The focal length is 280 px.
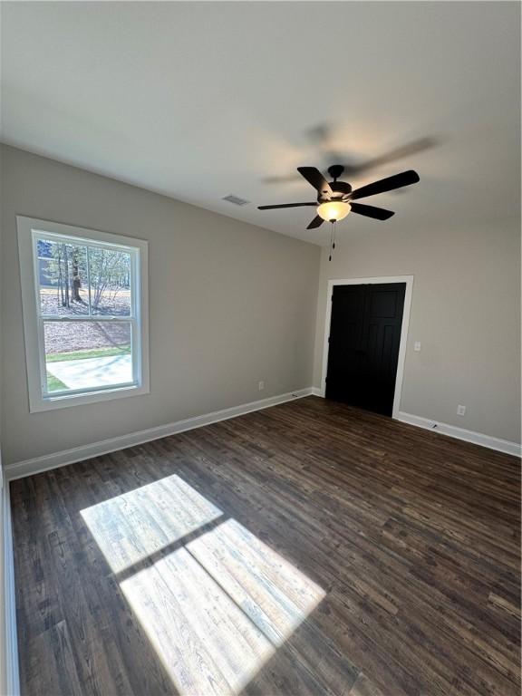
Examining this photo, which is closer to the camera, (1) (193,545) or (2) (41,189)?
(1) (193,545)

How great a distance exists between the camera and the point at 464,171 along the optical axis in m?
2.34

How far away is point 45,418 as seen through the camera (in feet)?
8.59

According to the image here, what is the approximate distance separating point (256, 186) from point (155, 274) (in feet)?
4.63

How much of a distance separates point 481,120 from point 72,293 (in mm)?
3356

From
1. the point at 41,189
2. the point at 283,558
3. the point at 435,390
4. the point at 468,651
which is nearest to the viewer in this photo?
the point at 468,651

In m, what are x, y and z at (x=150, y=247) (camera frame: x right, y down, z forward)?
(-1.19, -1.08, 3.09)

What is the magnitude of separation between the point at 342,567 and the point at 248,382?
2.78 metres

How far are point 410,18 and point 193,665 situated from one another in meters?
2.89

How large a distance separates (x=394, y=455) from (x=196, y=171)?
3.57m

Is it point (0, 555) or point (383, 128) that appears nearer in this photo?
point (0, 555)

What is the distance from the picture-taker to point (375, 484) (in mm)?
2684

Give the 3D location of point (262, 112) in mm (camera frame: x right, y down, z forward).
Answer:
(8, -1452, 1759)

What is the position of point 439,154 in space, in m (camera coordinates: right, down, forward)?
(1.31, -1.43, 2.10)

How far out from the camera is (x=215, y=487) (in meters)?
2.52

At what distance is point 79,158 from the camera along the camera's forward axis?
7.86 ft

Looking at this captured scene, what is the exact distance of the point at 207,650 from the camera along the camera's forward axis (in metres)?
1.32

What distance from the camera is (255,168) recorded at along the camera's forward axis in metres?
2.42

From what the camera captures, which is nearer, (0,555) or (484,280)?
(0,555)

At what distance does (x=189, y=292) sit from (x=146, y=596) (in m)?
2.80

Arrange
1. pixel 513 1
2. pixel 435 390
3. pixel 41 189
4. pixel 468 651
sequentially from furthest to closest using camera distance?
pixel 435 390 > pixel 41 189 > pixel 468 651 > pixel 513 1

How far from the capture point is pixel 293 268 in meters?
4.67

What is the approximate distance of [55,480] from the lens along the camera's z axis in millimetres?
2494
